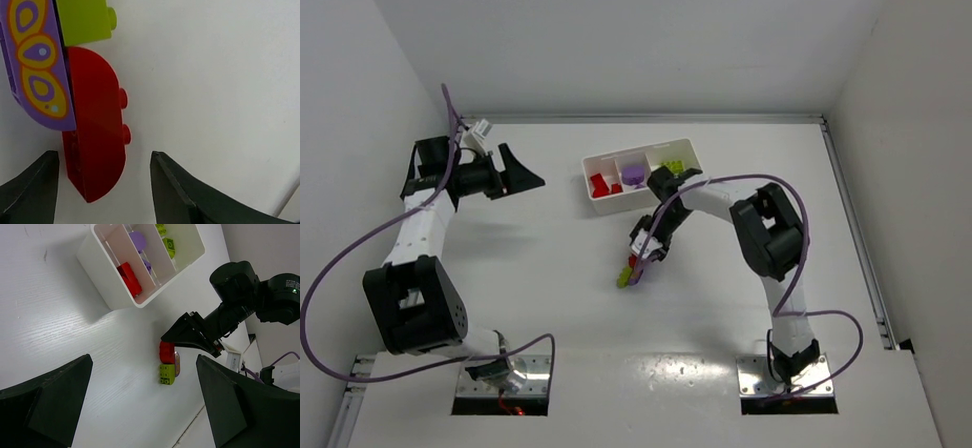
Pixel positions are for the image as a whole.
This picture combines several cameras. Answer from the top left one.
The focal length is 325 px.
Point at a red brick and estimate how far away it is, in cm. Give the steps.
Position in the image: (97, 136)
Endpoints: (91, 202), (102, 57)
Size in pixels = sqrt((102 - 91)**2 + (202 - 57)**2) = 145 px
Physical size ~ 5.9 cm
Depth = focal length * physical size / size in pixels = 325 * 5.9 / 145 = 13.2 cm
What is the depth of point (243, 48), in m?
0.185
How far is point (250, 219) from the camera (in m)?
0.075
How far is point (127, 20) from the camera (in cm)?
15.8
